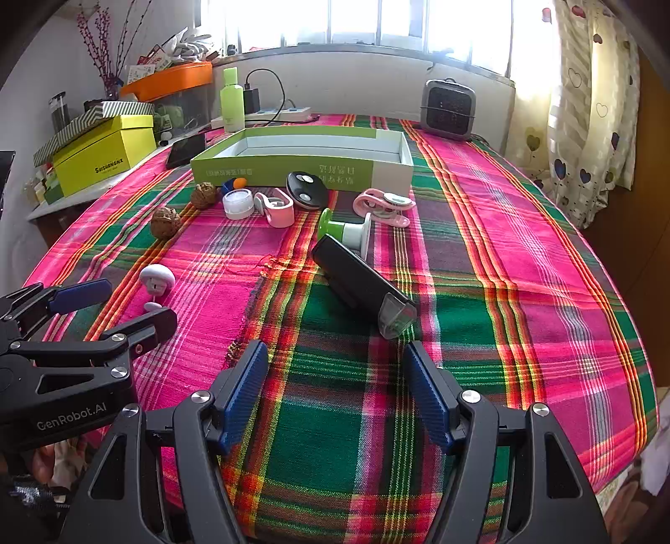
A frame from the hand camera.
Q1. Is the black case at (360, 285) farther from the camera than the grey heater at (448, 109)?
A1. No

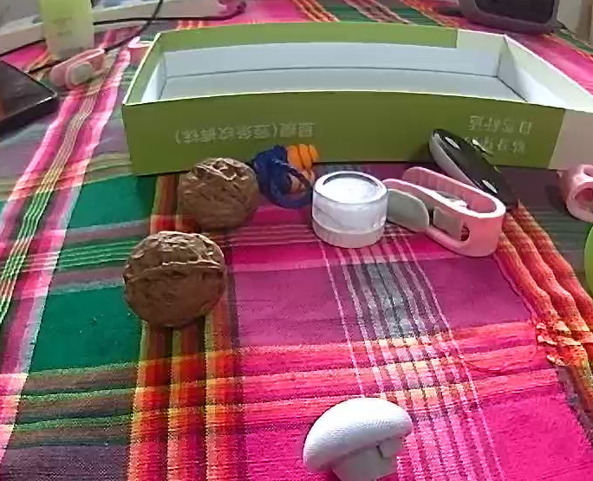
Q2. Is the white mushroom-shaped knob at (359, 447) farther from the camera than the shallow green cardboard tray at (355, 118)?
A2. No

